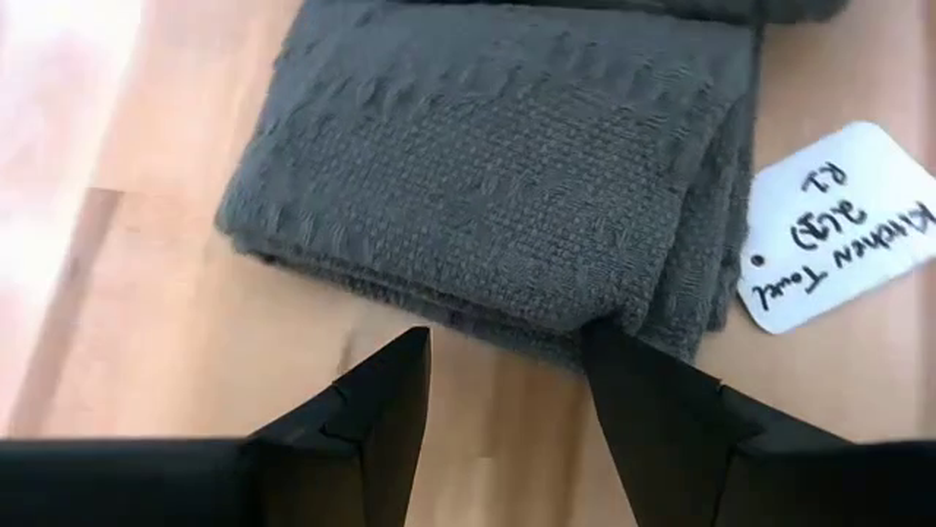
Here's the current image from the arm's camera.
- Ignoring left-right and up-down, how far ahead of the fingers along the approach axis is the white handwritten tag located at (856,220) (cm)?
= 1.1
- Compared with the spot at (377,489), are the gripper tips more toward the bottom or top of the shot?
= top
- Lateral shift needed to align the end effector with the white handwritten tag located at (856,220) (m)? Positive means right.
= +0.081
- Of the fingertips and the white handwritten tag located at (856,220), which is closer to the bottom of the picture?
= the fingertips
